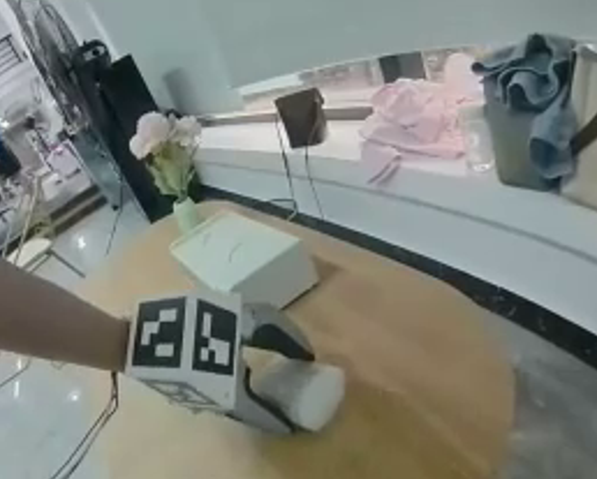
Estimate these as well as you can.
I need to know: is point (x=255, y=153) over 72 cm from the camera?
Yes
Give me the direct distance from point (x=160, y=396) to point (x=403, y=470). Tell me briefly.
The straight-line distance between point (x=160, y=396) and point (x=403, y=470) is 32.3 cm.
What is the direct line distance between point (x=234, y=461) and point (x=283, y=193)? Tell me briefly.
Measured in 3D, the distance from point (x=234, y=461) to point (x=283, y=193) is 133.1 cm.
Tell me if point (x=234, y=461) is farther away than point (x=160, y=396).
No
